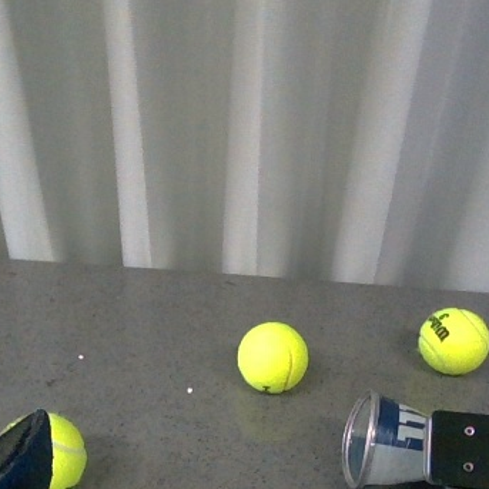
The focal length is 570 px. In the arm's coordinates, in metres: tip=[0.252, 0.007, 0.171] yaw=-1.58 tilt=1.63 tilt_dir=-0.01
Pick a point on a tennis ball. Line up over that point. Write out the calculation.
Tennis ball: at (274, 349)
Going straight down, the gripper lands: below the picture
Error right in the picture ~ 0.039 m
Error up in the picture ~ 0.373 m
Picture right, in the arm's axes = (cos(yaw), sin(yaw)) = (cos(-1.58), sin(-1.58)) = (-0.009, -1.000)
Picture up, in the arm's axes = (-sin(yaw), cos(yaw)) = (1.000, -0.009)
Move = error right * picture right + error up * picture up = 0.039 * (-0.009, -1.000) + 0.373 * (1.000, -0.009) = (0.373, -0.042) m
New position = tip + move = (0.252, 0.007) + (0.373, -0.042) = (0.625, -0.035) m
Length of the move = sqrt(0.373**2 + (-0.042)**2) = 0.375 m
Lined up before moving (within 0.02 m)? 0.375 >= 0.02, so no
